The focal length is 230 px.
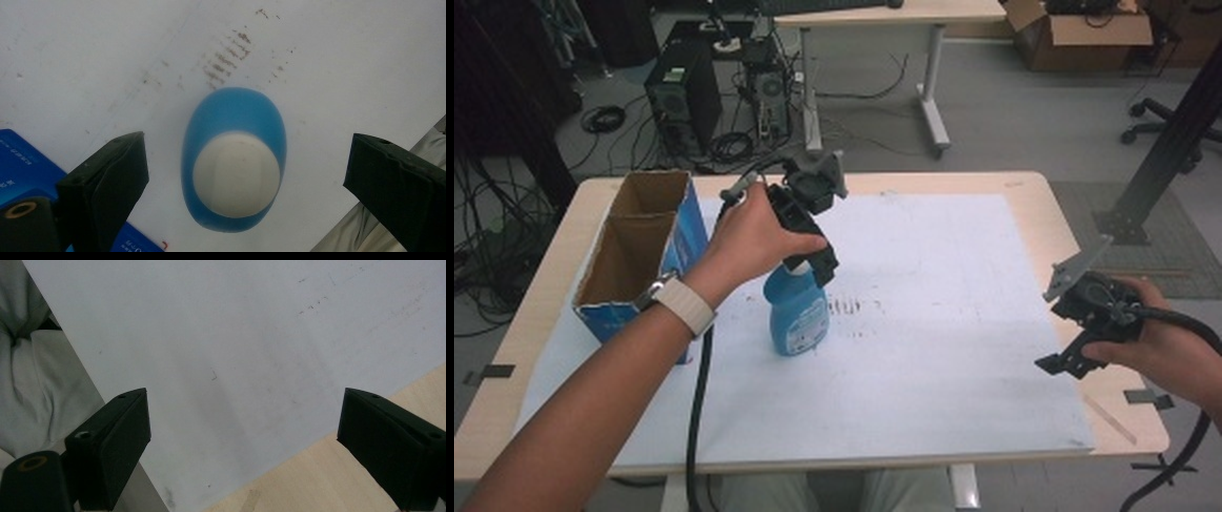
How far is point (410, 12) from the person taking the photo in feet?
0.84

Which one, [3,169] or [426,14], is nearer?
[3,169]

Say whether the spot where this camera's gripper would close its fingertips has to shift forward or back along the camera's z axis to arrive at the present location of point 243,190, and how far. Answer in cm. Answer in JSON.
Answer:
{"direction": "back", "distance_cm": 3.2}

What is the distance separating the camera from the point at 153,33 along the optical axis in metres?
0.26

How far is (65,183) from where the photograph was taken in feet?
0.20

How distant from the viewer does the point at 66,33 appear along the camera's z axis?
260 mm

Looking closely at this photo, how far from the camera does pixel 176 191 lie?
0.923 feet

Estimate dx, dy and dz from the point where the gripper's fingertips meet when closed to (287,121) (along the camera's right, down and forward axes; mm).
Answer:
(67, -13, 157)

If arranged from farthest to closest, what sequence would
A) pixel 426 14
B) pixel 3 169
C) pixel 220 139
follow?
1. pixel 426 14
2. pixel 3 169
3. pixel 220 139

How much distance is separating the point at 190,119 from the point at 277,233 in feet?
0.59

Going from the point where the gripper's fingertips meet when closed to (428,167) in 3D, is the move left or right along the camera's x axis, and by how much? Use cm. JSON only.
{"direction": "right", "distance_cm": 5.1}

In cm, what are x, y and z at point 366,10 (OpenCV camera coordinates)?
(16.2, -13.1, 25.5)

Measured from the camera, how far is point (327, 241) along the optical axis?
1.354 feet

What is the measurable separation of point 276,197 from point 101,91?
0.25 meters

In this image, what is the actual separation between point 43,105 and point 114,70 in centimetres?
9.7

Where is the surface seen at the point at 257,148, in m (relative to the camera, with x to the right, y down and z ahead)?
(0.012, 0.008, 0.081)

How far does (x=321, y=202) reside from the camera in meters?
0.28

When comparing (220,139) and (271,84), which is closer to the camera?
(220,139)

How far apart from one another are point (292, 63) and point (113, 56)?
0.21 meters

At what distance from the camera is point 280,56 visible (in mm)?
261

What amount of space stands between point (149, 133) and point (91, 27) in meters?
0.14

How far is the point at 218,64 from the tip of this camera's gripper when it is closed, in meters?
0.17

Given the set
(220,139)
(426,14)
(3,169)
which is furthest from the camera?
(426,14)

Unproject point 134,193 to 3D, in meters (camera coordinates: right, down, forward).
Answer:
(-0.034, 0.026, 0.087)

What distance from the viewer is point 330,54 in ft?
0.86

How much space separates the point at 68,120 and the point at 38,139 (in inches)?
1.84
